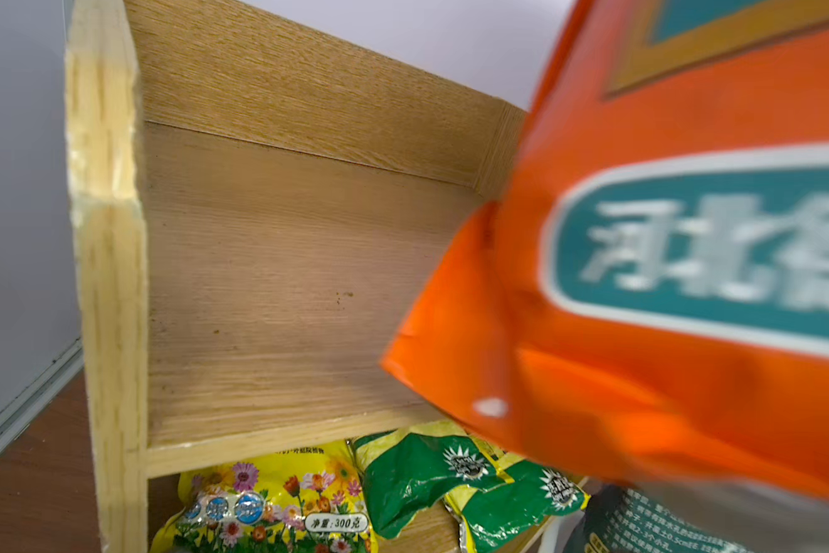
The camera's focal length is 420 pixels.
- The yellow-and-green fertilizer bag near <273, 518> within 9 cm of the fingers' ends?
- no
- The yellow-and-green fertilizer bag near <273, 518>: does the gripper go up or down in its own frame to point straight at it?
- down
